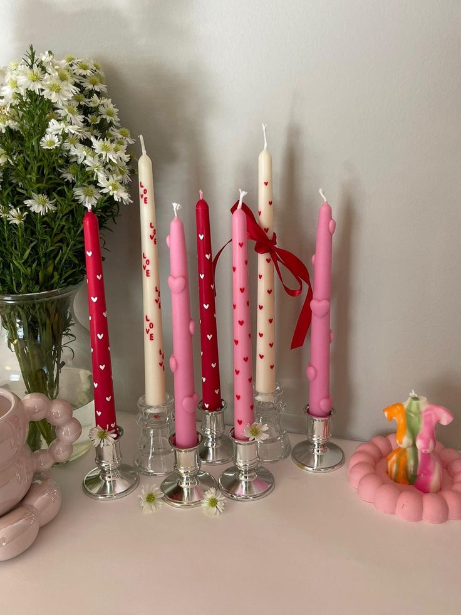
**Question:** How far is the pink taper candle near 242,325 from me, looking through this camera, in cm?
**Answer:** about 93.6 cm

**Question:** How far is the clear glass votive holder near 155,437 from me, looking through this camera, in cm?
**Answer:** about 102.9 cm

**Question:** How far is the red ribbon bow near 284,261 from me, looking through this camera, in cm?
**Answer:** about 97.9 cm

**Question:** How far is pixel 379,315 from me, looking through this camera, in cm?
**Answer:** about 101.8 cm

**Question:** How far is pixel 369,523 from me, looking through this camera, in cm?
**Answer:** about 92.2 cm

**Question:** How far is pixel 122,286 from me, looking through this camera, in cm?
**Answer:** about 110.4 cm

